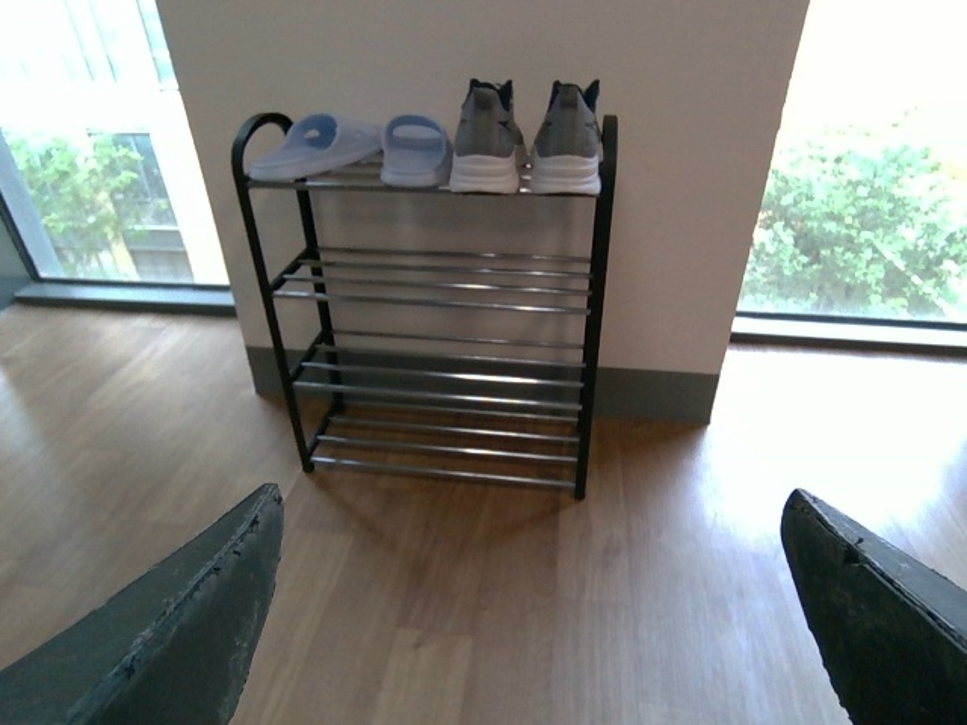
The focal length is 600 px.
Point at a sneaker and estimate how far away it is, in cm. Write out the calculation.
Position in the image: (565, 157)
Opposite edges: (565, 83), (565, 192)
Apparent size = 192 − 83 = 109 px
Actual size ≈ 12.5 cm
Distance from the camera = focal length × actual size ÷ apparent size = 600 × 12.5 ÷ 109 = 68.8 cm
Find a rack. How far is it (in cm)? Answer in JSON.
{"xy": [472, 404], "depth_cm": 118.5}
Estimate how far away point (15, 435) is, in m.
1.190
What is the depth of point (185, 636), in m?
0.071
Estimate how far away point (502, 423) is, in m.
1.177
